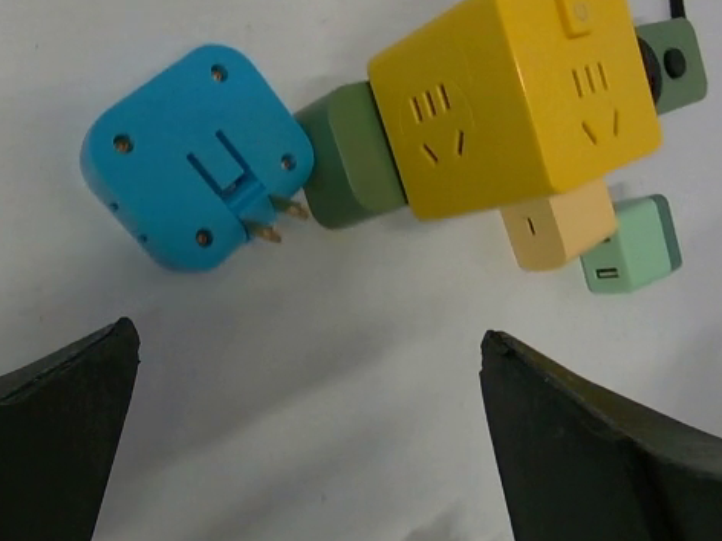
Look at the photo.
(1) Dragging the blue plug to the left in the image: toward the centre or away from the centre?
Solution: Away from the centre.
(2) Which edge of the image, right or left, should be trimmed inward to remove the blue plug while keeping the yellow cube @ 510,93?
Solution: Left.
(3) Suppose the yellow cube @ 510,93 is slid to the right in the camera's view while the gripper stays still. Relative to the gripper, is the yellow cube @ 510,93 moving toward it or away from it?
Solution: Away from it.
